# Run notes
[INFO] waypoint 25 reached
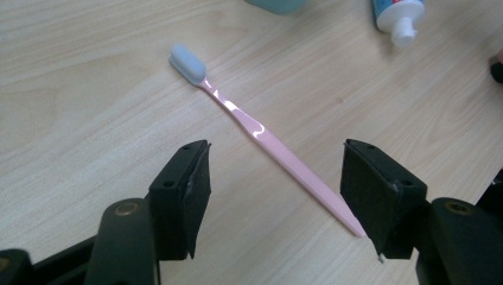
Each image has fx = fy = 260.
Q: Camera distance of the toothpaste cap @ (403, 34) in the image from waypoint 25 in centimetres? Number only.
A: 22.0
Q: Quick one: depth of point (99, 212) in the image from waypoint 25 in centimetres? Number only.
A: 14.3
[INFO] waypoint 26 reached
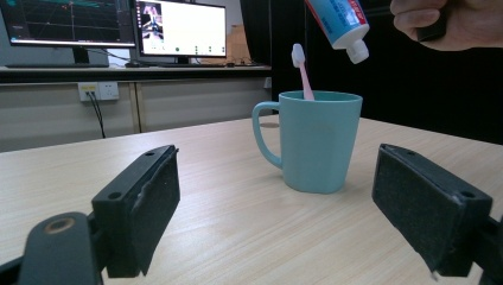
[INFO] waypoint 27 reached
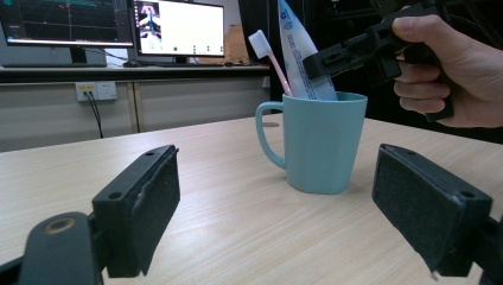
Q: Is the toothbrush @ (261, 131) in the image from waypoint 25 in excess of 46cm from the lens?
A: no
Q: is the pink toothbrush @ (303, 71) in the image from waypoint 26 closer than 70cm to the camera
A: yes
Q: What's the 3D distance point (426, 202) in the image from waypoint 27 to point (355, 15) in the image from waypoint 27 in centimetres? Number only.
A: 149.1
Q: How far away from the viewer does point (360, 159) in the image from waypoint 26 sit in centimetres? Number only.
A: 37.7
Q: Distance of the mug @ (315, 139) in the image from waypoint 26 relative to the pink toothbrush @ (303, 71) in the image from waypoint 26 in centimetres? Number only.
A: 10.7
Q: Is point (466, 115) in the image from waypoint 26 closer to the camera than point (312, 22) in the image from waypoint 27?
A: yes
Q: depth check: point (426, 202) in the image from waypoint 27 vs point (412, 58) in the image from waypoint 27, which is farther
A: point (412, 58) in the image from waypoint 27
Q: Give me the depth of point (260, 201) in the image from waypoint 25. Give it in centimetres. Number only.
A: 17.2
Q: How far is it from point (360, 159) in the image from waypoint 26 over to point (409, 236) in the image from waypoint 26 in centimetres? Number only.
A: 31.8
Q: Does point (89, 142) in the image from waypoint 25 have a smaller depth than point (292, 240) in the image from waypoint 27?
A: yes
